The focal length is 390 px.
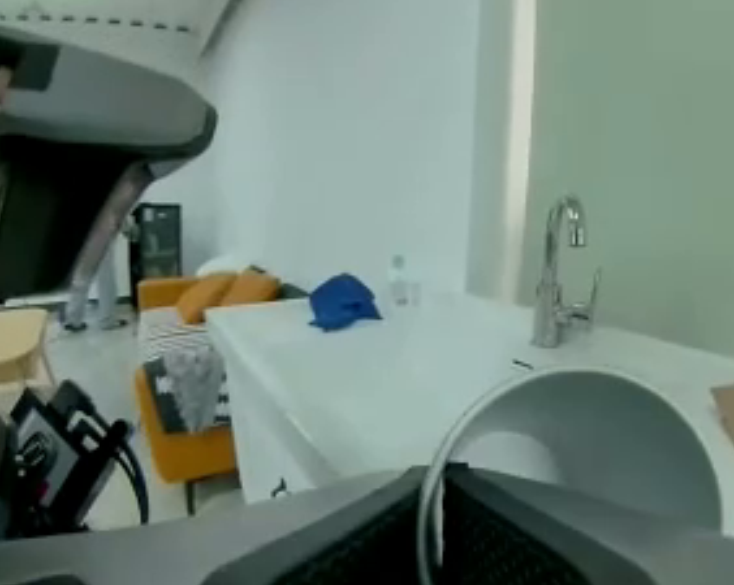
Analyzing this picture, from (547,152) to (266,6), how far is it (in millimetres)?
2192

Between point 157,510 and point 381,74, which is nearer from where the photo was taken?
point 381,74

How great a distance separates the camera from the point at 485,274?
90.2 cm

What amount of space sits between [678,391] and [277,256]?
1.806 metres

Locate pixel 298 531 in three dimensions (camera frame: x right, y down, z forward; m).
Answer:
(-0.015, 0.048, 0.073)

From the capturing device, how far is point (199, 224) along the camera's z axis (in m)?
3.815

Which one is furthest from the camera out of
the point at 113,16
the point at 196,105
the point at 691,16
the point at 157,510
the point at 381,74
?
the point at 113,16

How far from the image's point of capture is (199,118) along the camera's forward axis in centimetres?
14.4

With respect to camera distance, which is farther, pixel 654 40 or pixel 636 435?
pixel 654 40

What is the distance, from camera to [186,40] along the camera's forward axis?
12.178 feet

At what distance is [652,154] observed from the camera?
615 millimetres

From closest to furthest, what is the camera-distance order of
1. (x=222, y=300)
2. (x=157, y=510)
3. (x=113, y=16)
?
1. (x=157, y=510)
2. (x=222, y=300)
3. (x=113, y=16)

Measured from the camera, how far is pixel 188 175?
374.2cm

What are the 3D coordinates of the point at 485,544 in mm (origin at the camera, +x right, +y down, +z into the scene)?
(26, 60, 79)

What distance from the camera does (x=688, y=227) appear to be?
0.573m

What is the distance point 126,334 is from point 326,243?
2.434m

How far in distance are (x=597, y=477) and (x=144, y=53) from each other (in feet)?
16.206

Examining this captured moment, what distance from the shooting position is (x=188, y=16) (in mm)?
3442

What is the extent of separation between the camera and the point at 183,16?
3.437 meters

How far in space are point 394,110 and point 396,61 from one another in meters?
0.153

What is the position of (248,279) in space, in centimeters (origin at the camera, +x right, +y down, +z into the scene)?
(-61.9, -6.5, 203.7)

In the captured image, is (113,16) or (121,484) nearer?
(121,484)

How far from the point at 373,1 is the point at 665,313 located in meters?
1.266
